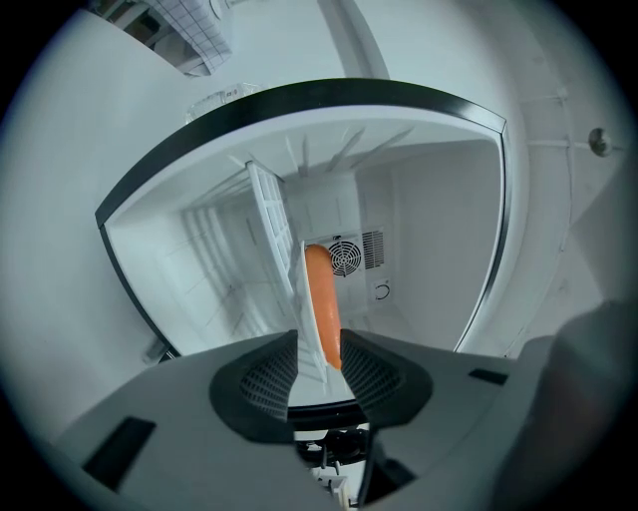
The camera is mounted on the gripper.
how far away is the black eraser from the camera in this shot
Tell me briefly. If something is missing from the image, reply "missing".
missing

Point to a sausage. If something is missing from the image, reply "missing".
[321, 293]

Is the spot at pixel [421, 180] more remote from the camera than the spot at pixel [290, 283]?
Yes.

Tell me how far into the scene the spot at pixel [288, 305] sits, measured from the camera. Tell me briefly.
36.5 centimetres or so.

